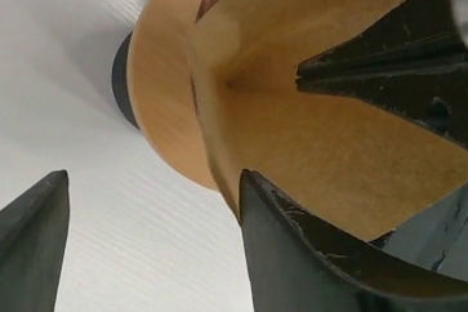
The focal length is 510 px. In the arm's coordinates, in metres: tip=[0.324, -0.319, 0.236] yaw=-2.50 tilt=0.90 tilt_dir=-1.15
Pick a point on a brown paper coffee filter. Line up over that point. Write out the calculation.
Brown paper coffee filter: at (362, 168)
Going straight down, the gripper lands at: (76, 141)
Gap right in the image ≈ 0.076 m
Gap up in the image ≈ 0.000 m
Image right, in the arm's axes = (cos(yaw), sin(yaw)) = (cos(-2.50), sin(-2.50)) = (-0.801, -0.598)
Image up, in the arm's axes = (-sin(yaw), cos(yaw)) = (0.598, -0.801)
Move = gap right × image right + gap up × image up = 0.076 × (-0.801, -0.598) + 0.000 × (0.598, -0.801) = (-0.061, -0.045) m
Goal = tip + move = (0.324, -0.319) + (-0.061, -0.045) = (0.263, -0.364) m
Length of the move = √((-0.061)² + (-0.045)²) = 0.076 m
Lined up already (within 0.02 m)? 0.076 ≥ 0.02, so no
